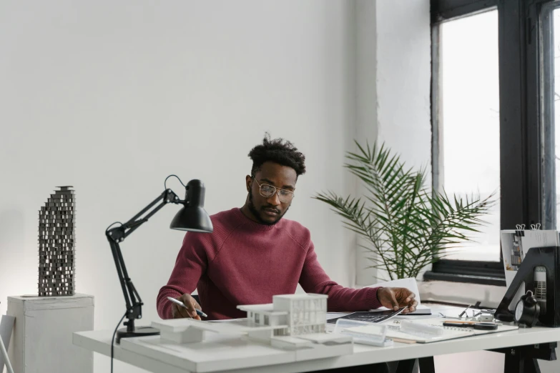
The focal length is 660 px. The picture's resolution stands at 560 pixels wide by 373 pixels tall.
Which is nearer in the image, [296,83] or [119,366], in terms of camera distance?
[119,366]

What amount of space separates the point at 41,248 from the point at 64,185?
43cm

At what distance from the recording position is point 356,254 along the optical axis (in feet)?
14.8

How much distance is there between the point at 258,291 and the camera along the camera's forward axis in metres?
2.62

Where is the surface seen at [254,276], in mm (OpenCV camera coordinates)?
(-103, 358, 2623)

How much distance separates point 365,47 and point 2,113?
2.38 meters

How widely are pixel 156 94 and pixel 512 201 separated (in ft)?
7.20

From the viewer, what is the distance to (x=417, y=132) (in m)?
4.48

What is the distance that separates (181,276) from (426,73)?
2.74 meters

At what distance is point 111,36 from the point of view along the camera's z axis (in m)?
3.60

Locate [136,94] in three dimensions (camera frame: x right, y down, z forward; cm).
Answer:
(-80, -51, 367)

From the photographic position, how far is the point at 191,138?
12.6ft

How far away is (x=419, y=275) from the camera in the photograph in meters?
4.41

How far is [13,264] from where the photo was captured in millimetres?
3246

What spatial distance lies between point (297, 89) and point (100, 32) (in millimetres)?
1322

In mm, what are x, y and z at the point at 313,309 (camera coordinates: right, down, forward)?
(87, 319, 1702)

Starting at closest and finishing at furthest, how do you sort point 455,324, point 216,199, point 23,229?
point 455,324 → point 23,229 → point 216,199

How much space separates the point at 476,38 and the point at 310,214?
5.19 feet

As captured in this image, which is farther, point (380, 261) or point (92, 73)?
point (380, 261)

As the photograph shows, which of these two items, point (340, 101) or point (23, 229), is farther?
point (340, 101)

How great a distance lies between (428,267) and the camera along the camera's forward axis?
4.46 metres

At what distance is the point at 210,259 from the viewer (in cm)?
254

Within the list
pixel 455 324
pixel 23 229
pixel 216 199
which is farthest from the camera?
pixel 216 199
